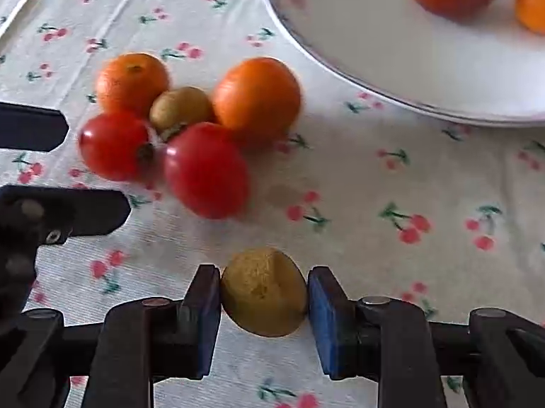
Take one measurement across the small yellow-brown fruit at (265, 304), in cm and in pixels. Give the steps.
Physical span ~ 2.5 cm
Opposite edges: (259, 247), (269, 337)
Apparent span = sqrt((269 - 259)**2 + (337 - 247)**2) = 91 px
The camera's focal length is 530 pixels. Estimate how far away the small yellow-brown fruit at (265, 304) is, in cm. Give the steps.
Depth = focal length * physical span / apparent span = 530 * 2.5 / 91 = 14.6 cm
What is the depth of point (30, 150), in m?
0.202
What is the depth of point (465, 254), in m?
0.172
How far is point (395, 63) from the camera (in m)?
0.217
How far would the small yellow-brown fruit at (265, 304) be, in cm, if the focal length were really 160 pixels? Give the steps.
Depth = focal length * physical span / apparent span = 160 * 2.5 / 91 = 4.4 cm
